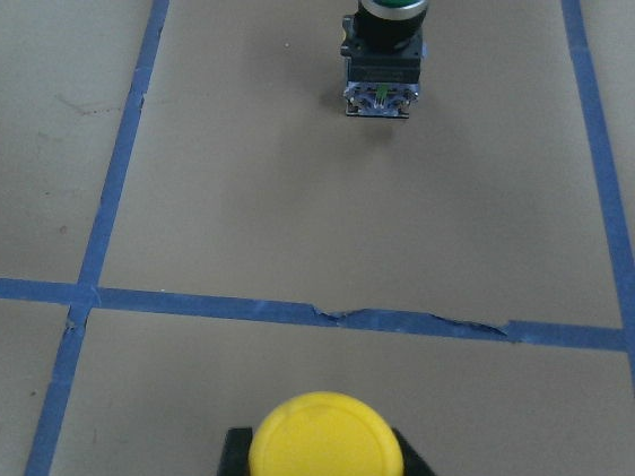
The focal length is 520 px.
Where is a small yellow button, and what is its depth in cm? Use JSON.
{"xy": [324, 457], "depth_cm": 12.9}
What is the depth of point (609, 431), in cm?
20.2
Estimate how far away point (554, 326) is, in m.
0.22
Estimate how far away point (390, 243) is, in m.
0.24
